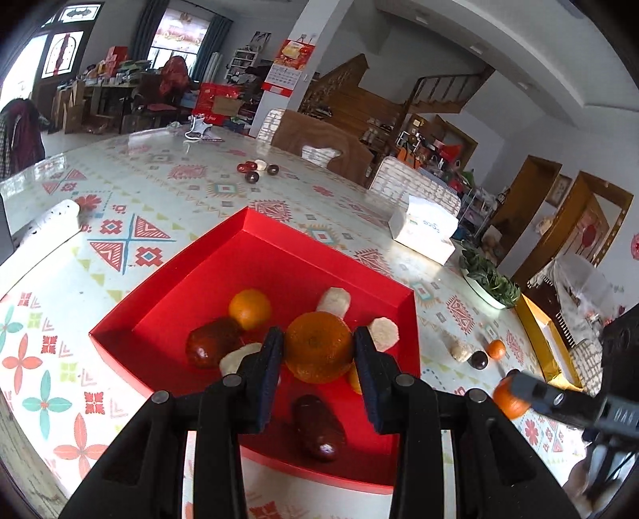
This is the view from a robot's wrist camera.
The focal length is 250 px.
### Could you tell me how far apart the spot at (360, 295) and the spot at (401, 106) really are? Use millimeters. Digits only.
4851

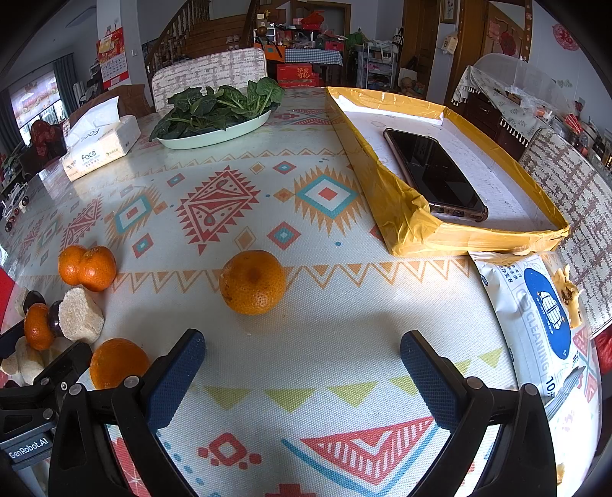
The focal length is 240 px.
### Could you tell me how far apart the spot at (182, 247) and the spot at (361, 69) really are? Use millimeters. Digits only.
3891

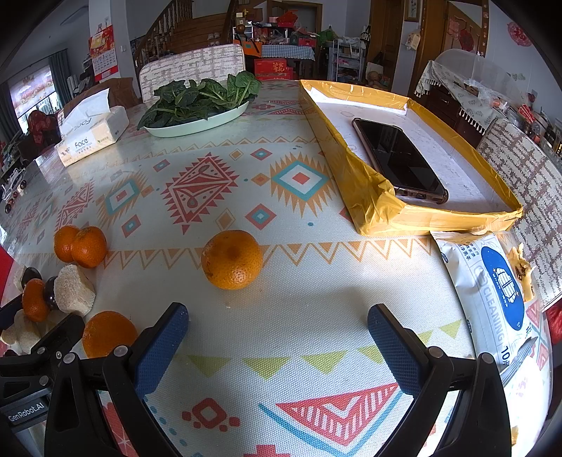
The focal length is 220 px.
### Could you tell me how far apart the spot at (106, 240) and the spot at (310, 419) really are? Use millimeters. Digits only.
198

